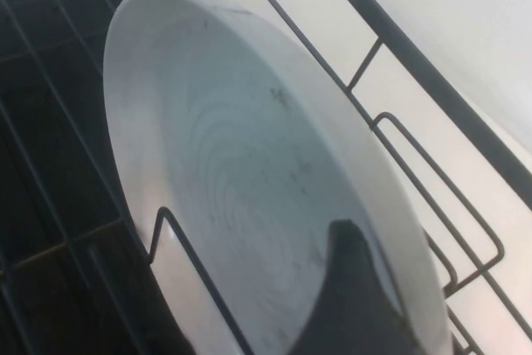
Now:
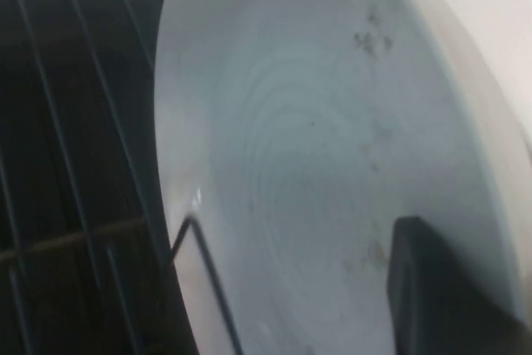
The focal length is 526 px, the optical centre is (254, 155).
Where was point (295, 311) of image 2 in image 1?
[268, 295]
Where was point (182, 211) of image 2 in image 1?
[155, 208]
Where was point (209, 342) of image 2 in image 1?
[193, 332]
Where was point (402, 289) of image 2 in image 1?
on the gripper
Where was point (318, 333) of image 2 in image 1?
[289, 314]
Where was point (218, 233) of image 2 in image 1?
[192, 227]
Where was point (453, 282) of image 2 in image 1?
on the gripper
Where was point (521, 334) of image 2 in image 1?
on the gripper
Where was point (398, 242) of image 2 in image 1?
on the gripper
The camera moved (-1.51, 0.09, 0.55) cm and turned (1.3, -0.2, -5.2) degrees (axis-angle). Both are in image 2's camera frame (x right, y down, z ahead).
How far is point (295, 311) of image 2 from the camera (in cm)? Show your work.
In image 1: (268, 295)
Lens distortion: small
Without the rotation = (268, 295) rotated by (-1.3, 0.2, 5.2) degrees = (257, 309)
Shift in x = 257 - 295 = -38 px
Pixels from centre = 257 - 254 = 3 px
Depth = (focal length · move right - pixels from centre · move ahead) / shift = (526 · (-1.51) - 3 · 0.55) / (-38) = (-794.26 - 1.65) / (-38) = -795.91 / (-38) = 20.9 cm
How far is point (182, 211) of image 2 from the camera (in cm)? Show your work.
In image 1: (155, 208)
Lens distortion: small
Without the rotation = (155, 208) rotated by (-1.3, 0.2, 5.2) degrees = (152, 211)
Shift in x = 152 - 182 = -30 px
Pixels from centre = 152 - 254 = -102 px
Depth = (focal length · move right - pixels from centre · move ahead) / shift = (526 · (-1.51) - (-102) · 0.55) / (-30) = (-794.26 - (-56.1)) / (-30) = -738.16 / (-30) = 24.6 cm
